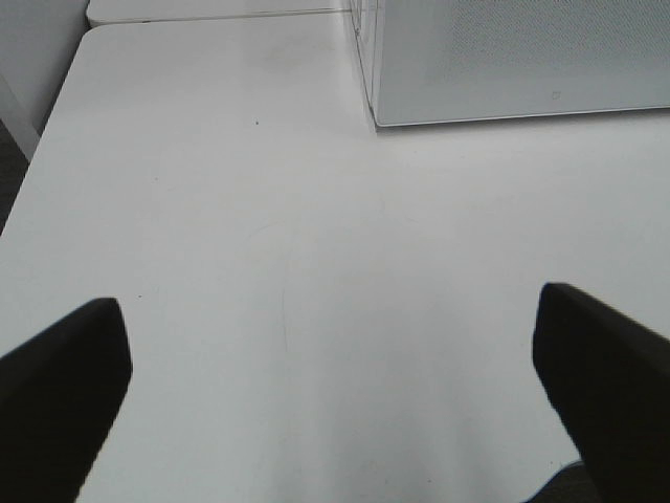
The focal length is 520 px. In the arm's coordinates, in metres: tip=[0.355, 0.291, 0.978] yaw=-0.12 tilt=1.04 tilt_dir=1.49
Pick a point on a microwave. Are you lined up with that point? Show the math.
Microwave: pixel (443, 60)
Going straight down, the gripper lands: below the image
Gap right in the image ≈ 0.095 m
Gap up in the image ≈ 0.366 m
Image right, in the arm's axes = (cos(yaw), sin(yaw)) = (cos(-0.12), sin(-0.12)) = (0.993, -0.120)
Image up, in the arm's axes = (-sin(yaw), cos(yaw)) = (0.120, 0.993)
Move = gap right · image right + gap up · image up = 0.095 · (0.993, -0.120) + 0.366 · (0.120, 0.993) = (0.138, 0.352) m
Target = tip + move = (0.355, 0.291) + (0.138, 0.352) = (0.493, 0.643) m
Length of the move = √(0.138² + 0.352²) = 0.378 m
Lined up (within 0.02 m)? 0.378 ≥ 0.02, so no
